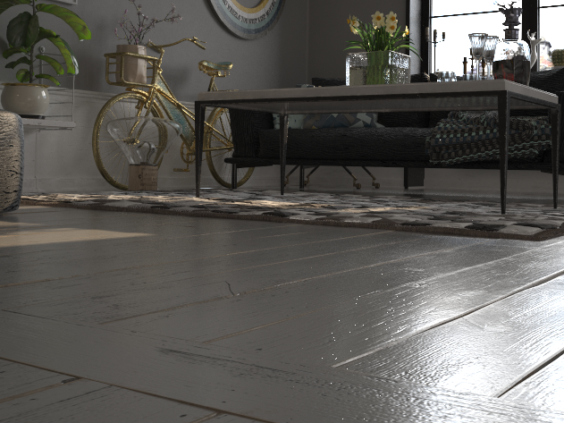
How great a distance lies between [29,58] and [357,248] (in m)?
3.11

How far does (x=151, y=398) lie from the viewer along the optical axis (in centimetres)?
67

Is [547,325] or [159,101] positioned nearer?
[547,325]

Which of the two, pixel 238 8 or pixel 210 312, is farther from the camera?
pixel 238 8

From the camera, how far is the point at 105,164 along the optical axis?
4868mm

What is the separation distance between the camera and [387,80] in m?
3.36

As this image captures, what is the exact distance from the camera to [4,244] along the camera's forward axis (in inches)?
69.8

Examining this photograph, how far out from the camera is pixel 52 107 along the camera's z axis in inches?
177

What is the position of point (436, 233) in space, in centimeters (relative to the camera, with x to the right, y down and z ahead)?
(44, 6, 227)

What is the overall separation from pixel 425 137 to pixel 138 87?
5.84 ft

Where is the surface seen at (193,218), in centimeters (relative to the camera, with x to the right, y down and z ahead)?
(-29, 2, 266)

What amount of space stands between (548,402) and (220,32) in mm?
5303

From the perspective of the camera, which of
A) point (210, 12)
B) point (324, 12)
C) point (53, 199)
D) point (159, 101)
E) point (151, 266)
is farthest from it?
point (324, 12)

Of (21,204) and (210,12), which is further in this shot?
(210,12)

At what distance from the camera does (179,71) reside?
5.37m

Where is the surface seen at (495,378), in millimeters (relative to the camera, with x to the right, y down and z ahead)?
(195, 151, 740)

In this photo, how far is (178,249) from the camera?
1.73 metres

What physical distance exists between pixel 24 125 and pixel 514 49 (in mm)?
2465

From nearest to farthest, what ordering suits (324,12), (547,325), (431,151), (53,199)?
(547,325)
(53,199)
(431,151)
(324,12)

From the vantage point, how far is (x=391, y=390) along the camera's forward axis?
69 centimetres

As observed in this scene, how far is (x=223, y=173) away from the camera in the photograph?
5.85 meters

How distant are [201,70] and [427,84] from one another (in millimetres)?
2579

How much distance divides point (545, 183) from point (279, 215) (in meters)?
3.87
